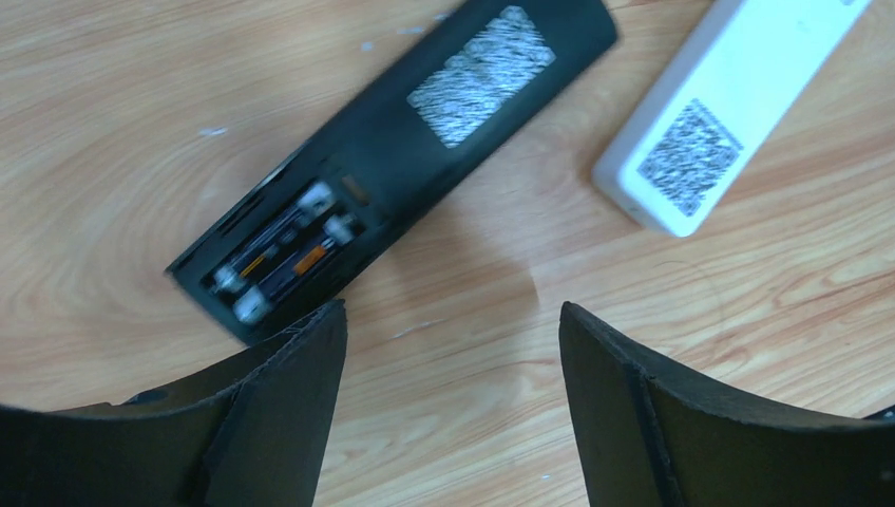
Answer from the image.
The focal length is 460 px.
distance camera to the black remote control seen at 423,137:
13.1 cm.
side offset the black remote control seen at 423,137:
Left: 0.8 cm.
